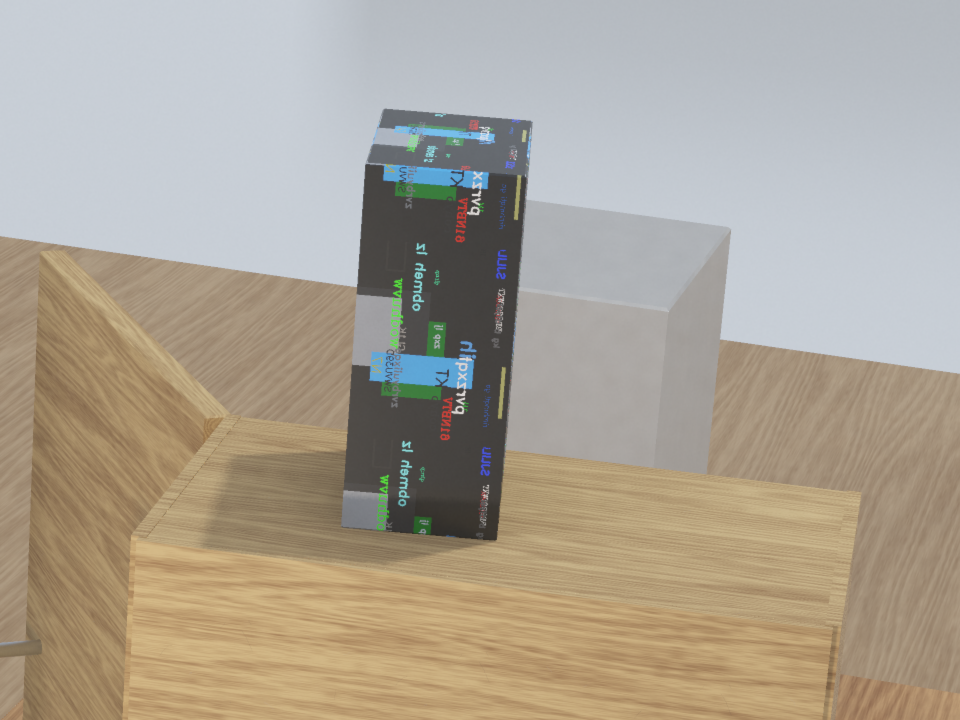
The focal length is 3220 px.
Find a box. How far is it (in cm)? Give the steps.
Position in the image: (435, 323)
Opposite edges: (417, 533), (451, 114)
Size in the image = sqrt((451 - 417)^2 + (533 - 114)^2) = 420 px
True size: about 17.9 cm
Distance from the camera = focal length * true size / size in the image = 3220 * 17.9 / 420 = 137.2 cm
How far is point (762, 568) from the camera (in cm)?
131.3
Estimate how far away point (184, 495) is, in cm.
134.4
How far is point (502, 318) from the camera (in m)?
1.292
